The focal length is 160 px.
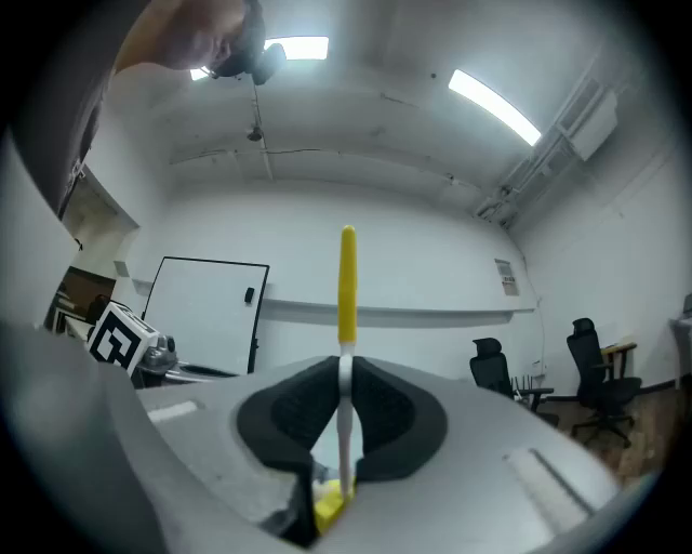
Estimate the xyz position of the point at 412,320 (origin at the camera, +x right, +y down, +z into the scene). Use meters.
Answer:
(0.680, 0.484, 1.594)

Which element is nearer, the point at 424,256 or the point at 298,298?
the point at 298,298

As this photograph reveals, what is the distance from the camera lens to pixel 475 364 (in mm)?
1041

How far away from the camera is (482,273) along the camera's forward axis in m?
1.802

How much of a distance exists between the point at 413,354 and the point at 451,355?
479mm

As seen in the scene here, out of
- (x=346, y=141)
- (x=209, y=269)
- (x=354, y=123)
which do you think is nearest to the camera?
(x=209, y=269)

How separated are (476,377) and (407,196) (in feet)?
7.625

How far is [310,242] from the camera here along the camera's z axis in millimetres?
1616

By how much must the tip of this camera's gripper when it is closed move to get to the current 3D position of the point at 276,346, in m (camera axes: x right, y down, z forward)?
(-0.632, 0.598, 1.219)

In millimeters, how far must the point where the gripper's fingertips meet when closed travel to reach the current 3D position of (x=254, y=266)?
1405

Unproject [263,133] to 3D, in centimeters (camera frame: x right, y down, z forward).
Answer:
(-96.3, -161.7, 139.1)

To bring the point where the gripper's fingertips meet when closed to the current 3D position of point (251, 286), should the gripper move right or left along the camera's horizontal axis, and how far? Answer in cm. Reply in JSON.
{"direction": "left", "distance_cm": 76.5}

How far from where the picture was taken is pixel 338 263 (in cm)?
156.0

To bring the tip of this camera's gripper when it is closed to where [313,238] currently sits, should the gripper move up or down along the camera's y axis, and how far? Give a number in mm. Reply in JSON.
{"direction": "up", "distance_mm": 426}

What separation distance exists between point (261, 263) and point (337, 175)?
1.514 metres

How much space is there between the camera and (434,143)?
5.362ft

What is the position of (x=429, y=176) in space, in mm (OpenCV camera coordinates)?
(1135, -1343, 1900)

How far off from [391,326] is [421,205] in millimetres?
1762

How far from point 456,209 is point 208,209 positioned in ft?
12.082

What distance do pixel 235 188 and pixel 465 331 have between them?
349.5 cm

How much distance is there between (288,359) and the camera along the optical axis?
1.297 m

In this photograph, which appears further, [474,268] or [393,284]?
[474,268]

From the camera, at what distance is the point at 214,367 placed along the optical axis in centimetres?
90.4

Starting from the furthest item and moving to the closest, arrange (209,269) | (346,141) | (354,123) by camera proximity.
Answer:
(346,141) > (354,123) > (209,269)

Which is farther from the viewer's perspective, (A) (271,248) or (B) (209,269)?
(A) (271,248)

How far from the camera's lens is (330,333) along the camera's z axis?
144.3 centimetres

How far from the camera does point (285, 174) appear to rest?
6.415 feet
